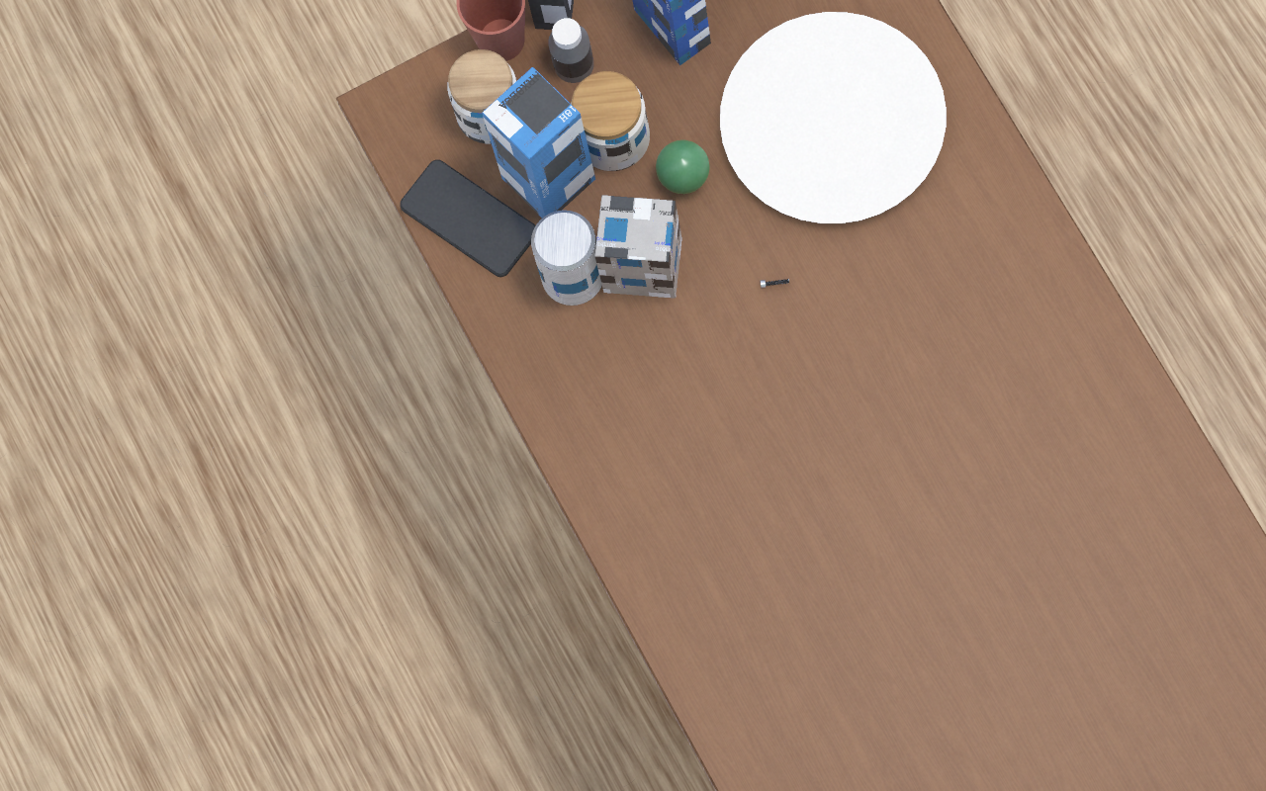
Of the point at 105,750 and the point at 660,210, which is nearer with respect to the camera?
the point at 660,210

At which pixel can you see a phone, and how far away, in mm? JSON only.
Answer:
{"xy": [468, 218], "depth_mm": 3957}

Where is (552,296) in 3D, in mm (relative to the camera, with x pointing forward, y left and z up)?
(3917, 84, 104)

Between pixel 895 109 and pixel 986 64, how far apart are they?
694mm

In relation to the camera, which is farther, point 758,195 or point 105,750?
point 105,750

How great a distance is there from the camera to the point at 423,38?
4.693 meters

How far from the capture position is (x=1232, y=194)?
4.559 m

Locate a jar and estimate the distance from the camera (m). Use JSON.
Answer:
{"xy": [477, 89], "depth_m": 3.896}

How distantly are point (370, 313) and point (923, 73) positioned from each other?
36.41 inches

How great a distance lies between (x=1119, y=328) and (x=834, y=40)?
43.6cm

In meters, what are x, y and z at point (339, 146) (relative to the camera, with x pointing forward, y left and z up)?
(4.659, 0.365, 0.310)

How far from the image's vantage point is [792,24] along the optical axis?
13.076 feet

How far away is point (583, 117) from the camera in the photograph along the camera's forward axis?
3.877m

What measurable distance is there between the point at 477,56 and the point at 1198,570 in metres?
0.915

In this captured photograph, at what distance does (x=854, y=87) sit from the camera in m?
3.973

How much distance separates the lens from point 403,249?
15.138 ft

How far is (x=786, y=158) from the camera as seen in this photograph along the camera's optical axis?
12.976 feet

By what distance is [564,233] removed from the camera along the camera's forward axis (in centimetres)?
382.3
